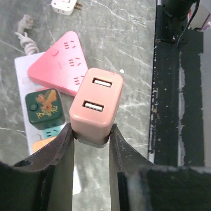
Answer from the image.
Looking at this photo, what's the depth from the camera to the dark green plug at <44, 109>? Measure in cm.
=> 31.7 centimetres
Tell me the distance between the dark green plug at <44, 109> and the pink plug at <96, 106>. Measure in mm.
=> 225 millimetres
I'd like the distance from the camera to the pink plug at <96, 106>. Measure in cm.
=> 11.4 centimetres
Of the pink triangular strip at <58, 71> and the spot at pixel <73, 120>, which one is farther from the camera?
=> the pink triangular strip at <58, 71>
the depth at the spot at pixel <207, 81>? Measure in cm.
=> 45.4 centimetres
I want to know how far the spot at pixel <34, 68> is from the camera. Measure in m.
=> 0.369 metres
